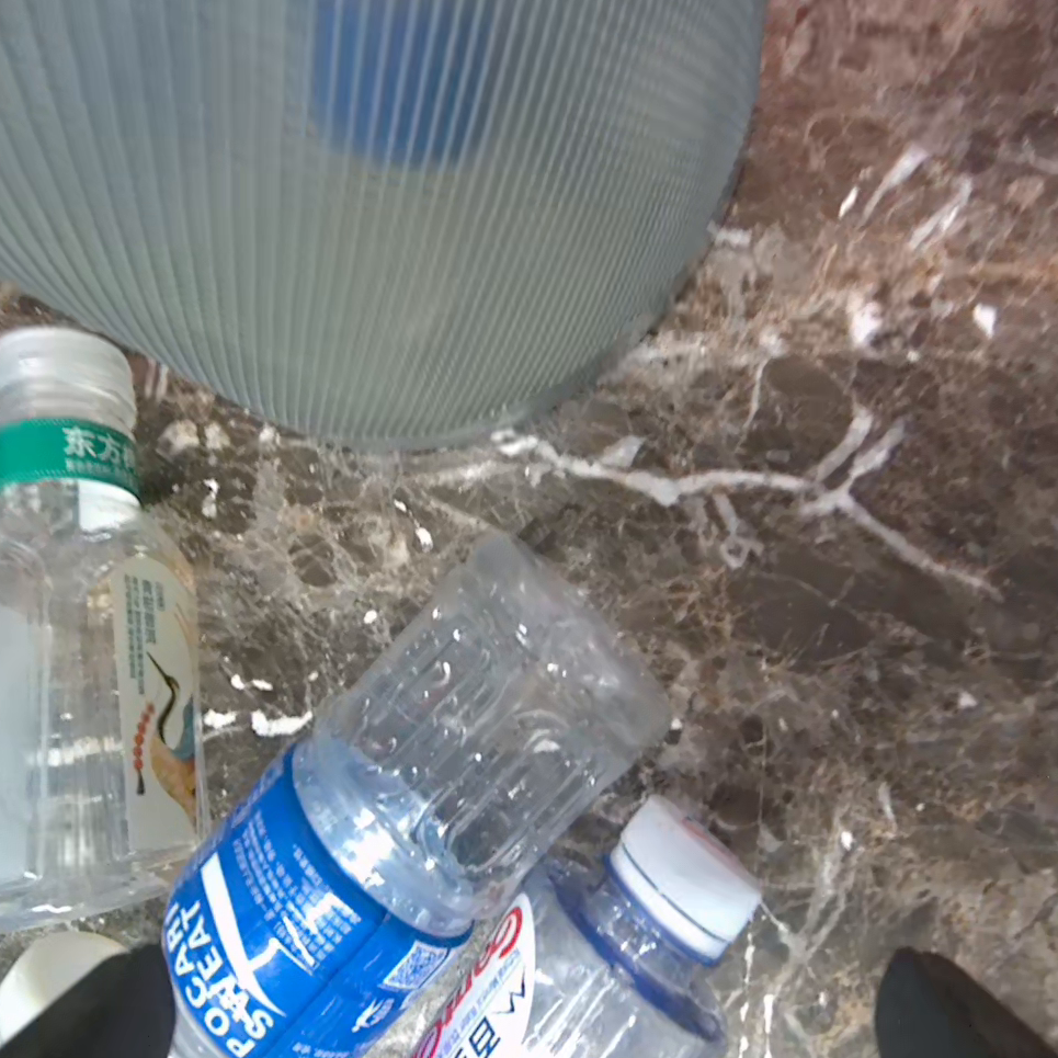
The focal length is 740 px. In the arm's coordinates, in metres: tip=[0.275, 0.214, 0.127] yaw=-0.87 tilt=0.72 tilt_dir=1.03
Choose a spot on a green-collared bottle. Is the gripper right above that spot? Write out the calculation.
Green-collared bottle: at (63, 799)
Spot straight below the gripper: (603, 884)
Gap right in the image ~ -0.132 m
Gap up in the image ~ 0.017 m
Image right, in the arm's axes = (cos(yaw), sin(yaw)) = (cos(-0.87), sin(-0.87)) = (0.645, -0.764)
Image up, in the arm's axes = (-sin(yaw), cos(yaw)) = (0.764, 0.645)
Move = gap right * image right + gap up * image up = -0.132 * (0.645, -0.764) + 0.017 * (0.764, 0.645) = (-0.072, 0.112) m
Goal = tip + move = (0.275, 0.214) + (-0.072, 0.112) = (0.203, 0.326) m
Length of the move = sqrt((-0.072)**2 + 0.112**2) = 0.133 m
Lined up (within 0.02 m)? 0.133 >= 0.02, so no
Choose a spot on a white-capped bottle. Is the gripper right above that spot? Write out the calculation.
White-capped bottle: at (567, 1055)
Spot straight below the gripper: (603, 884)
Gap right in the image ~ -0.006 m
Gap up in the image ~ -0.029 m
Image right, in the arm's axes = (cos(yaw), sin(yaw)) = (cos(-0.87), sin(-0.87)) = (0.645, -0.764)
Image up, in the arm's axes = (-sin(yaw), cos(yaw)) = (0.764, 0.645)
Move = gap right * image right + gap up * image up = -0.006 * (0.645, -0.764) + (-0.029) * (0.764, 0.645) = (-0.026, -0.014) m
Goal = tip + move = (0.275, 0.214) + (-0.026, -0.014) = (0.249, 0.200) m
Length of the move = sqrt((-0.026)**2 + (-0.014)**2) = 0.030 m
Lined up (within 0.02 m)? 0.030 >= 0.02, so no
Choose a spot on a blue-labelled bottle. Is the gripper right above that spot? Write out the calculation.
Blue-labelled bottle: at (391, 827)
Spot straight below the gripper: (603, 884)
Gap right in the image ~ -0.040 m
Gap up in the image ~ 0.013 m
Image right, in the arm's axes = (cos(yaw), sin(yaw)) = (cos(-0.87), sin(-0.87)) = (0.645, -0.764)
Image up, in the arm's axes = (-sin(yaw), cos(yaw)) = (0.764, 0.645)
Move = gap right * image right + gap up * image up = -0.040 * (0.645, -0.764) + 0.013 * (0.764, 0.645) = (-0.016, 0.039) m
Goal = tip + move = (0.275, 0.214) + (-0.016, 0.039) = (0.259, 0.253) m
Length of the move = sqrt((-0.016)**2 + 0.039**2) = 0.042 m
Lined up (within 0.02 m)? 0.042 >= 0.02, so no
